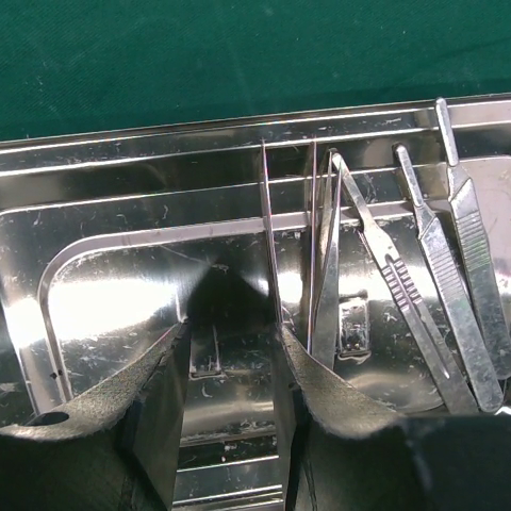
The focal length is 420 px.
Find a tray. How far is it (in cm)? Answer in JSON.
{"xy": [61, 250], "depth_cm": 14.5}
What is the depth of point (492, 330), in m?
0.169
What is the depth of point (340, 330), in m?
0.164
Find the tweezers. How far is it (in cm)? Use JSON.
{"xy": [473, 238], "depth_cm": 15.4}
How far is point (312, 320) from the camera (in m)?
0.162
